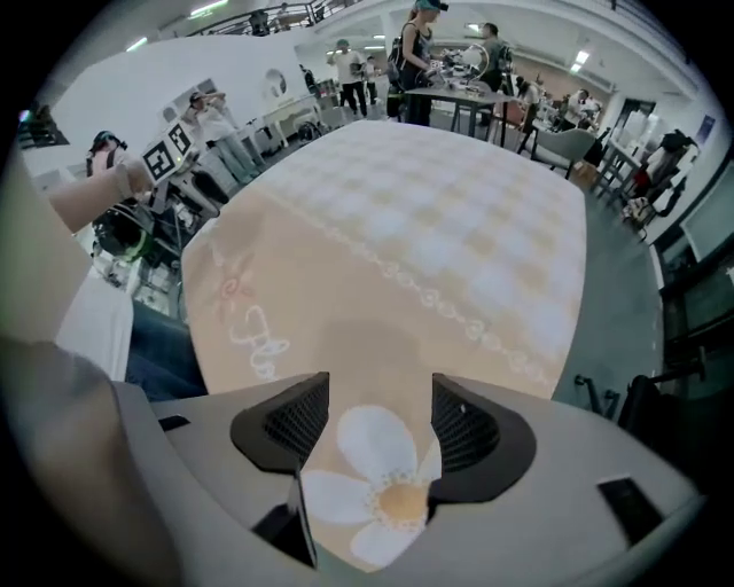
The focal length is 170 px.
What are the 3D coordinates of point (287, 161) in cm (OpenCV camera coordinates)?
(-25.4, -38.1, 39.9)

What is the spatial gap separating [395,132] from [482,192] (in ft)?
1.08

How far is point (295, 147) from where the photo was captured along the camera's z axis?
2.48m

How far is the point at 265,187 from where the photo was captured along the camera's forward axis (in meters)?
0.35

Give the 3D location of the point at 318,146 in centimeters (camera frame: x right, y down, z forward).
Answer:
(-16.6, -42.9, 40.5)

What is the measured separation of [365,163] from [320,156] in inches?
6.08

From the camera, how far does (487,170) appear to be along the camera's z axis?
250 mm

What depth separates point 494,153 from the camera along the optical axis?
275 mm

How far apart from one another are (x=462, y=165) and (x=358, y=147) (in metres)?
0.26

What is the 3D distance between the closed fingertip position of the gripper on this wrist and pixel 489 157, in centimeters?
44.7

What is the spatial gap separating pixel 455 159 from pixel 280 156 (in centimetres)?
361.0

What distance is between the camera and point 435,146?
1.012 ft

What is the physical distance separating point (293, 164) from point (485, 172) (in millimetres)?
458

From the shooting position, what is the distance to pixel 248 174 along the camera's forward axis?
6.858 feet

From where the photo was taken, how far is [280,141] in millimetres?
2472

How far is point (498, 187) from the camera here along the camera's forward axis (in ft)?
0.74

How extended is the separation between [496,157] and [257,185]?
581 millimetres

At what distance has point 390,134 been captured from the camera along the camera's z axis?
36.4cm

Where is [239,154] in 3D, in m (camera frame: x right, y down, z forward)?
(-1.990, -2.029, 1.736)
